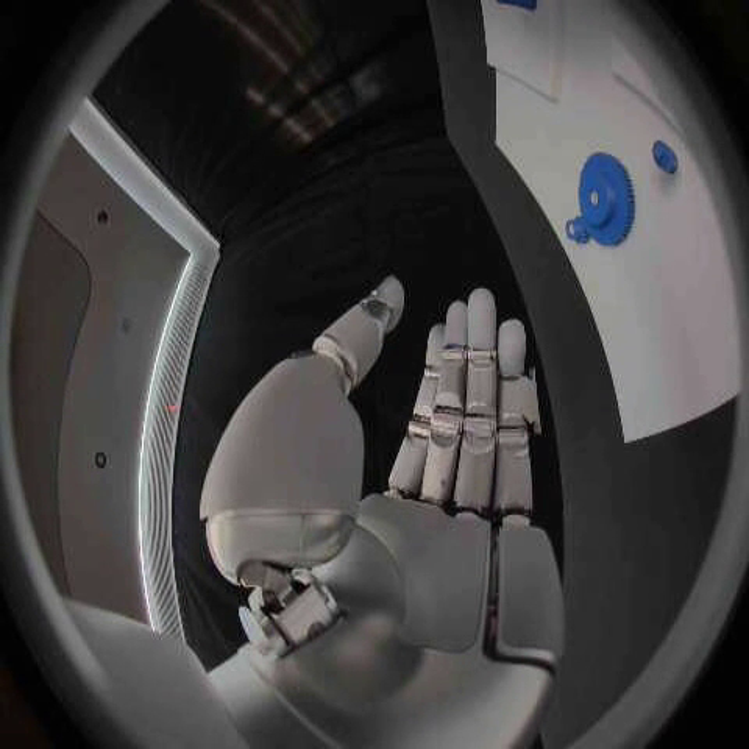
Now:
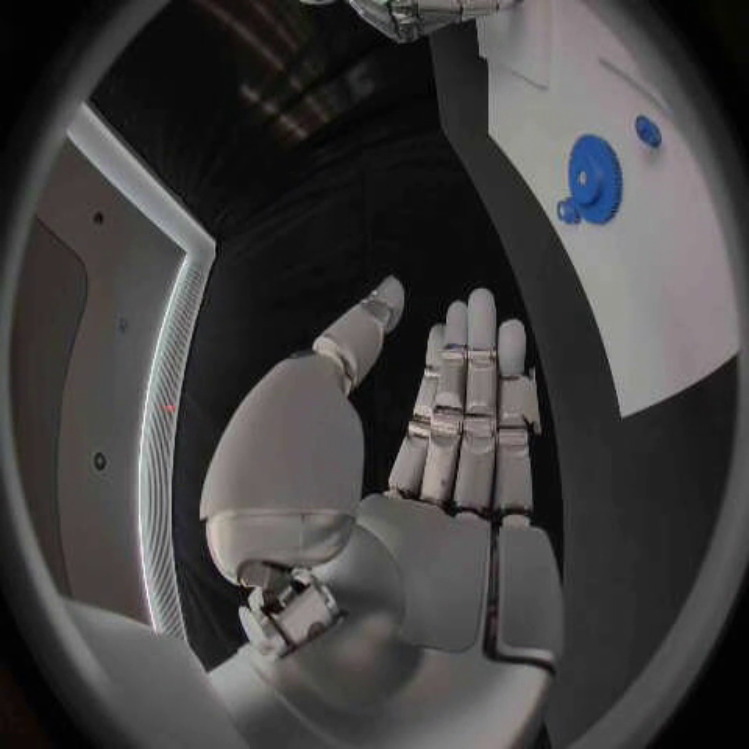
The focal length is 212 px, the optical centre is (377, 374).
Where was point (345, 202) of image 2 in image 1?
[349, 207]
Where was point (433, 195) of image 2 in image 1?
[437, 202]
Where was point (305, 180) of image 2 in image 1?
[309, 183]
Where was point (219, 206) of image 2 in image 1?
[223, 208]
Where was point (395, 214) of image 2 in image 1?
[399, 220]
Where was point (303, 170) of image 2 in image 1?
[307, 174]
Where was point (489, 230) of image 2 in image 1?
[493, 238]
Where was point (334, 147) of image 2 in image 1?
[339, 151]
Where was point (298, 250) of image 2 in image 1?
[302, 254]
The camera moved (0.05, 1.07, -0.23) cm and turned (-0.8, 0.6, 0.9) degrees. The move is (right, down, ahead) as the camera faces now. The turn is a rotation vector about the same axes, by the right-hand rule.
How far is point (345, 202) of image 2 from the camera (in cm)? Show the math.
In image 1: (349, 207)
Lens distortion: too large to triangulate
Estimated depth ≈ 89.8 cm
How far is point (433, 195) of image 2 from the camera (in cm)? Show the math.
In image 1: (437, 202)
Lens distortion: too large to triangulate
Estimated depth ≈ 73.9 cm
